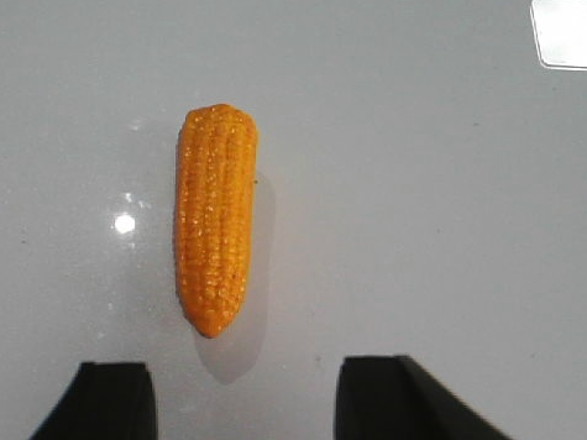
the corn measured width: 0.039 m
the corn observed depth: 0.336 m
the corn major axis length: 0.132 m
